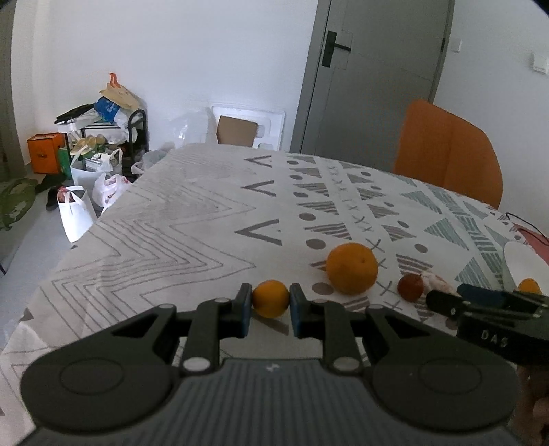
- Which of the two, pixel 266,355 or pixel 420,91, is further from the camera?
- pixel 420,91
- Which of the two, pixel 249,61 or pixel 285,133, is further from the camera?
- pixel 285,133
- Which of the two, pixel 432,251 or pixel 188,140, is further from the camera?
- pixel 188,140
- Estimate the camera's range to pixel 231,82. Answer in meters. Round it.
- 1.4 metres
